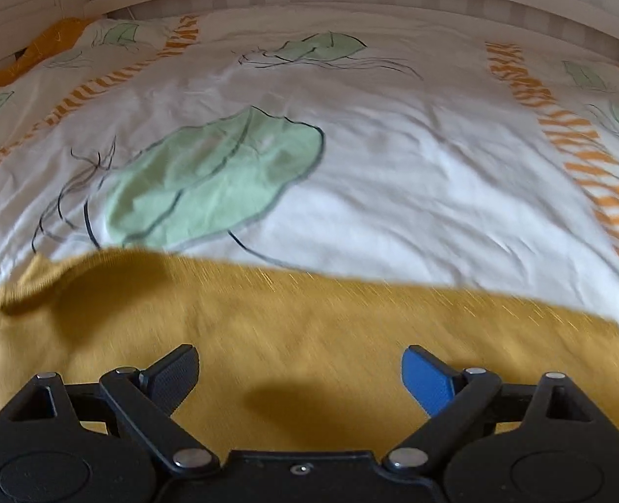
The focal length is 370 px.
In this picture, how far from the camera is the spot at pixel (175, 326) (cm)? Answer: 18.7 cm
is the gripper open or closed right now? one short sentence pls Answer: The gripper is open.
What's the spatial distance between the spot at pixel (418, 16) and the mustard garment at pixel (323, 331) (cm)? Answer: 94.8 cm
How far apart are the spot at pixel (31, 103) and the spot at pixel (507, 48) in real space, point to point (cm)? Answer: 108.2 cm
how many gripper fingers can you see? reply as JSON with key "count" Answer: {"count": 2}
The spot at pixel (108, 168) and the spot at pixel (398, 375): which of them is farther from the lens? Answer: the spot at pixel (108, 168)
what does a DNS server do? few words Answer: Translates domain names into IP addresses
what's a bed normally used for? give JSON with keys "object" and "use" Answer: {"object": "bed", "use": "sleeping or resting"}
